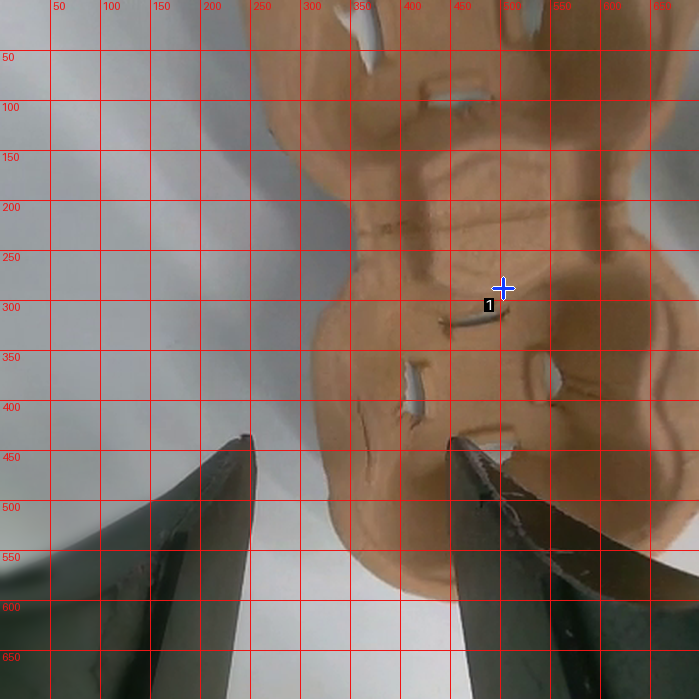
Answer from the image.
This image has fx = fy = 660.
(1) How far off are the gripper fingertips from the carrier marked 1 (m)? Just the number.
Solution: 0.057
